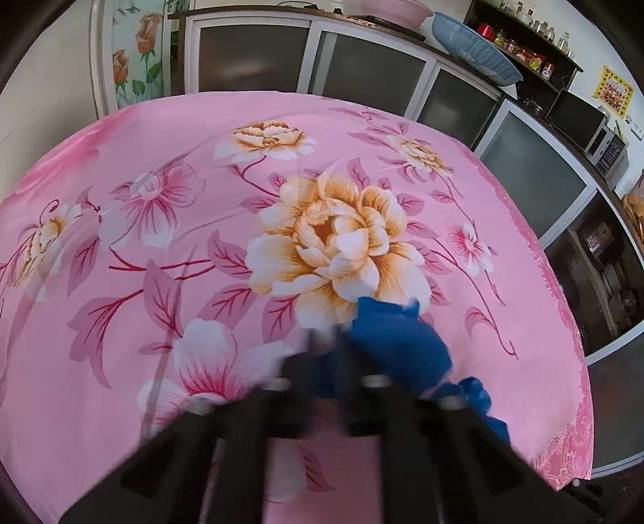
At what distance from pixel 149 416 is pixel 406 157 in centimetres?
33.9

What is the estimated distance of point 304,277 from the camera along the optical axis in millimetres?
147

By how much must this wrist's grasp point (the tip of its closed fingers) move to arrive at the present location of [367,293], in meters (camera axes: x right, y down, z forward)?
(0.029, -0.022, 0.022)

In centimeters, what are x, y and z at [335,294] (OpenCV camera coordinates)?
(0.8, 1.2, 14.7)

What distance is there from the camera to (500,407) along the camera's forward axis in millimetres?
126

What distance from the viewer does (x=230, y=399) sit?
4.07 inches

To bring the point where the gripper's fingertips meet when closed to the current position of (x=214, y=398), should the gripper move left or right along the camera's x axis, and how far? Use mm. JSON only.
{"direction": "left", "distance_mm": 52}

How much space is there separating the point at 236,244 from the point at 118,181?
0.139 m

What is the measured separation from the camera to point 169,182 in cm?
16.0

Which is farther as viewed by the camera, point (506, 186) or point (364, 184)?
point (506, 186)

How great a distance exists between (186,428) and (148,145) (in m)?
0.257

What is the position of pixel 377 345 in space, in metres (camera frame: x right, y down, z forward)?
(0.026, 0.034, 0.112)

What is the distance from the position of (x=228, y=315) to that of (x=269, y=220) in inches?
2.78

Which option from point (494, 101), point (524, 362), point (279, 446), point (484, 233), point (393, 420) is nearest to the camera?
point (393, 420)

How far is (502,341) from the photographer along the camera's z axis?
6.25 inches

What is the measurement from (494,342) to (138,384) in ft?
0.787

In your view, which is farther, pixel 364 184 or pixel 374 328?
pixel 364 184

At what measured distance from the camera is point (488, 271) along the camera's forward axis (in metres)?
0.197

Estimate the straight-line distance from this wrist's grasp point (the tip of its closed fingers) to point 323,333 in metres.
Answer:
0.003

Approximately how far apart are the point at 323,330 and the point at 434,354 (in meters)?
0.061

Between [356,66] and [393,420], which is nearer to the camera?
[393,420]

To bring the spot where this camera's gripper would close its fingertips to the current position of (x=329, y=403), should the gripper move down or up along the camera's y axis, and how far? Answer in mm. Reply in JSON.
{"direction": "down", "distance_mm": 31}

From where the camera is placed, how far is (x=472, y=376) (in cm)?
12.6

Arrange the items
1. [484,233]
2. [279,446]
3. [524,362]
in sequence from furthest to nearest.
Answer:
1. [484,233]
2. [524,362]
3. [279,446]

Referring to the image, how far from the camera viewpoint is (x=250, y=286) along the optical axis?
0.136 m

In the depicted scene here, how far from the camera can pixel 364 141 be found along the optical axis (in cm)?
26.3

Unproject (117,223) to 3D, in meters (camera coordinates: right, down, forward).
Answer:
(-0.145, -0.035, 0.128)
